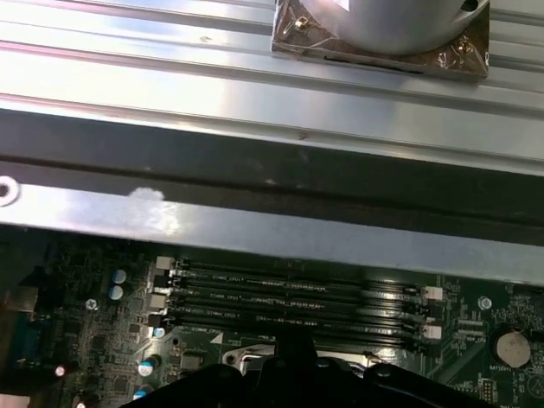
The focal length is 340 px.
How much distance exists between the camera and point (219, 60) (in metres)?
0.25

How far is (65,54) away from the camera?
246mm

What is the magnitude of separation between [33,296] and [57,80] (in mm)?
156

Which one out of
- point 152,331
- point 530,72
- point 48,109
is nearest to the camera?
point 152,331

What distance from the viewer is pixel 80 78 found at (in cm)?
24.4

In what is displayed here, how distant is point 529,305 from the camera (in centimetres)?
20.4

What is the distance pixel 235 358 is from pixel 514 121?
256 mm

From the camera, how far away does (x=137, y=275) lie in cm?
19.6

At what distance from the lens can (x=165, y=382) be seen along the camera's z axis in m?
0.19

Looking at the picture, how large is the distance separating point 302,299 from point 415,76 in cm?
18.3

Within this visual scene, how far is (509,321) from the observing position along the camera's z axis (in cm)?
20.1

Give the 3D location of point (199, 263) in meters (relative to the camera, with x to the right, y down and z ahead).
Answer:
(-0.041, 0.033, 0.191)

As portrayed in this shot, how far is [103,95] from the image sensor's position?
0.24 meters

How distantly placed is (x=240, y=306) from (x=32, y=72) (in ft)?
0.72

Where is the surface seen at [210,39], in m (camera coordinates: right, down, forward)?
(-0.045, -0.122, 0.254)

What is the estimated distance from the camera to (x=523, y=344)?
7.63 inches

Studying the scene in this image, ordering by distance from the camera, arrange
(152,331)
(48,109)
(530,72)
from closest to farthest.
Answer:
1. (152,331)
2. (48,109)
3. (530,72)

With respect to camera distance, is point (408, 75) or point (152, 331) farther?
point (408, 75)

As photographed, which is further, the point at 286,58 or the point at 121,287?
the point at 286,58

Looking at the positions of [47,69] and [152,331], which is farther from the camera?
[47,69]

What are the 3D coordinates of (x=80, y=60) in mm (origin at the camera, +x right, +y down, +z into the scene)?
(-138, -104, 246)

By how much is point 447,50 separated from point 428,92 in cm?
3.2

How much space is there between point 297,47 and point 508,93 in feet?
0.53
